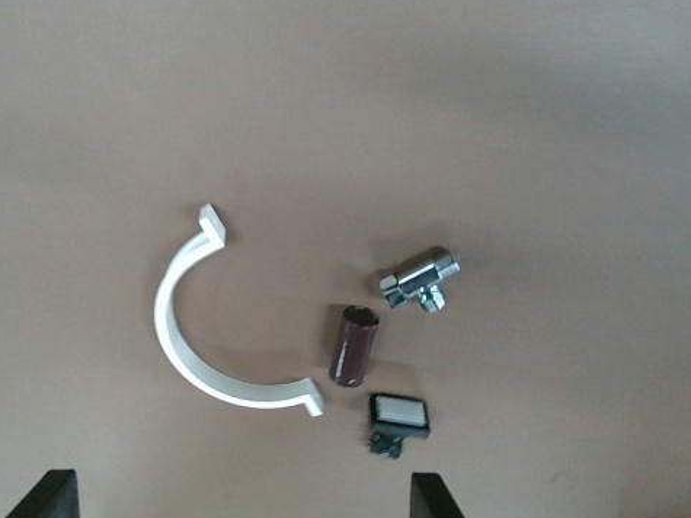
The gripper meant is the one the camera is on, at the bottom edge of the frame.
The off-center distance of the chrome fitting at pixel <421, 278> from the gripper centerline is 12 centimetres to the right.
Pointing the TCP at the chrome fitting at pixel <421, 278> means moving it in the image up.
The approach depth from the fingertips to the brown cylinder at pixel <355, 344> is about 28 centimetres.
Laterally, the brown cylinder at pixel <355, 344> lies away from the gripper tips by 7 centimetres to the right.
